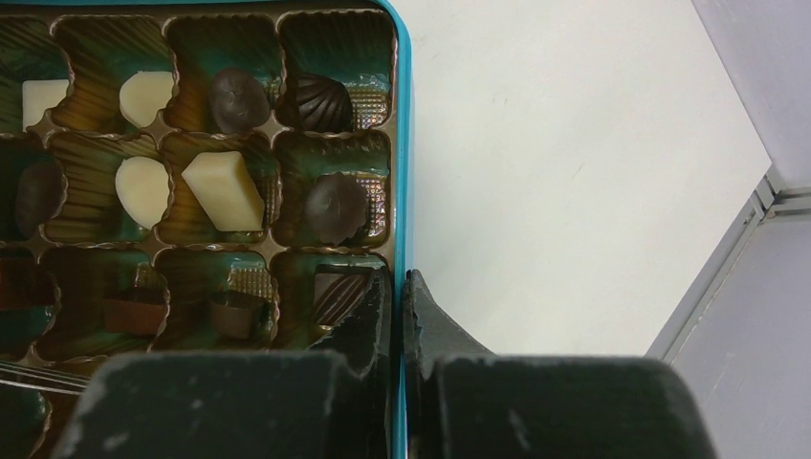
Exceeds 5 centimeters in width: the brown chocolate at pixel 136,310? Return a boolean.
False
In this picture, how far from the camera is the brown chocolate at pixel 136,310?
The camera is 17 centimeters from the brown chocolate at pixel 136,310.
